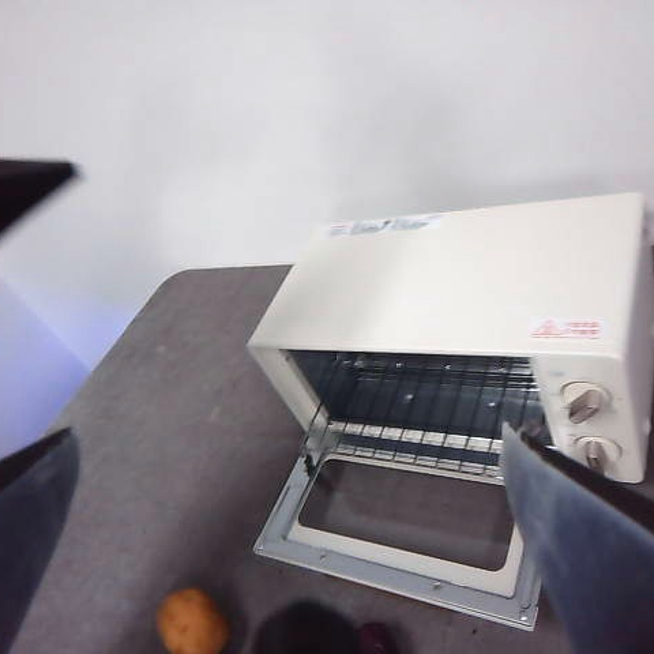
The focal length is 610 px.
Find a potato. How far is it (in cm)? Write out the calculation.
Position in the image: (194, 624)
Opposite edges: (157, 620), (226, 620)
Size in the image = 226 - 157 = 69 px
Physical size ~ 7.2 cm
Depth = focal length * physical size / size in the image = 610 * 7.2 / 69 = 63.7 cm
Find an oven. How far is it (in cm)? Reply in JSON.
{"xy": [466, 293], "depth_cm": 56.9}
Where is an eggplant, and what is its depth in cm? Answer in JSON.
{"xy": [304, 632], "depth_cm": 61.2}
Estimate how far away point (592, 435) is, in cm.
53.4
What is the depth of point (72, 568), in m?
0.804
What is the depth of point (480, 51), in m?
0.702
